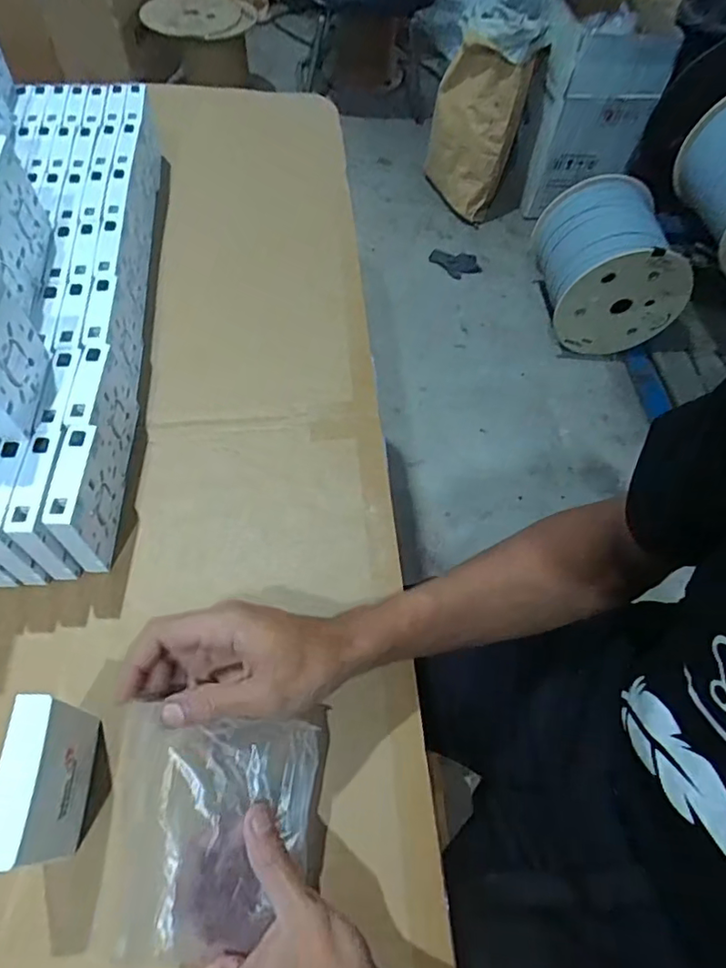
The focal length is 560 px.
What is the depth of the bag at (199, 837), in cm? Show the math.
Edge pixels: (157, 705), (157, 962)
True size ≈ 14.6 cm
Apparent size = 962 - 705 = 257 px
Depth = focal length × true size / apparent size = 560 × 14.6 / 257 = 31.8 cm
